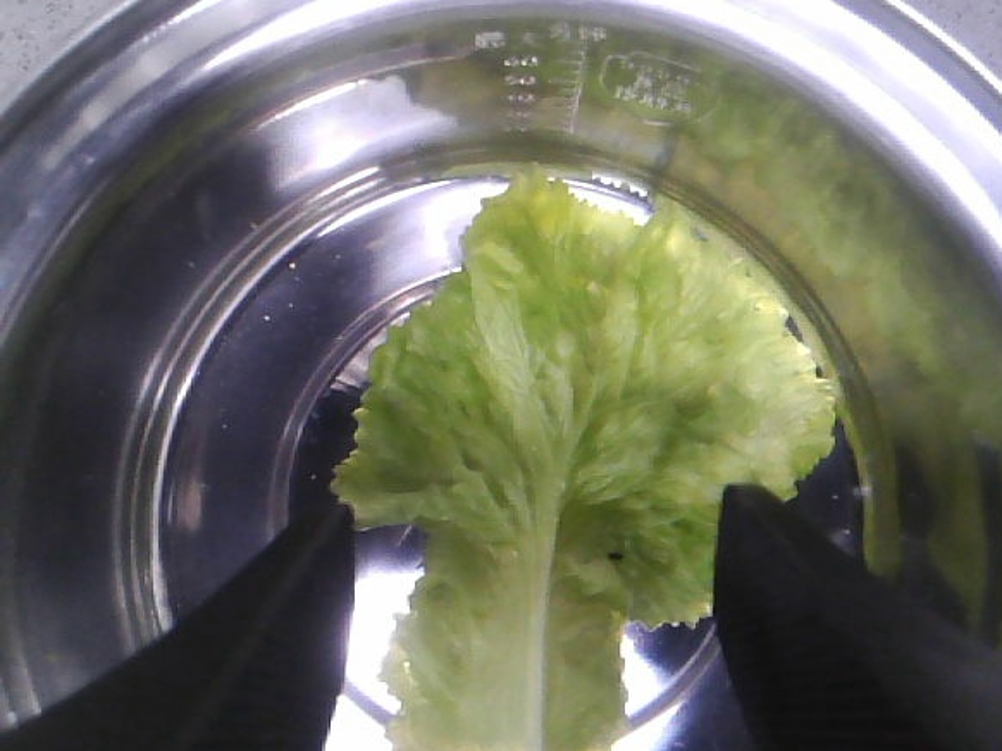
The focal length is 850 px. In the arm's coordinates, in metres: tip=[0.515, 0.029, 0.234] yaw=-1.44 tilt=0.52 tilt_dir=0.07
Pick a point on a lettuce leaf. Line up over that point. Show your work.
Lettuce leaf: at (586, 391)
Where the gripper would land: (507, 512)
Error right in the image ≈ 0.020 m
Error up in the image ≈ 0.031 m
Image right, in the arm's axes = (cos(yaw), sin(yaw)) = (cos(-1.44), sin(-1.44)) = (0.130, -0.991)
Image up, in the arm's axes = (-sin(yaw), cos(yaw)) = (0.991, 0.130)
Move = error right × image right + error up × image up = 0.020 × (0.130, -0.991) + 0.031 × (0.991, 0.130) = (0.033, -0.016) m
Target = tip + move = (0.515, 0.029) + (0.033, -0.016) = (0.548, 0.013) m
Length of the move = √(0.033² + (-0.016)²) = 0.037 m
Lined up before moving (within 0.02 m)? 0.037 ≥ 0.02, so no
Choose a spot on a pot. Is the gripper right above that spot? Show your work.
Pot: at (174, 217)
Where the gripper would land: (507, 512)
Error right in the image ≈ -0.071 m
Error up in the image ≈ 0.062 m
Image right, in the arm's axes = (cos(yaw), sin(yaw)) = (cos(-1.44), sin(-1.44)) = (0.130, -0.991)
Image up, in the arm's axes = (-sin(yaw), cos(yaw)) = (0.991, 0.130)
Move = error right × image right + error up × image up = -0.071 × (0.130, -0.991) + 0.062 × (0.991, 0.130) = (0.052, 0.078) m
Target = tip + move = (0.515, 0.029) + (0.052, 0.078) = (0.567, 0.107) m
Length of the move = √(0.052² + 0.078²) = 0.094 m
Lined up (within 0.02 m)? 0.094 ≥ 0.02, so no
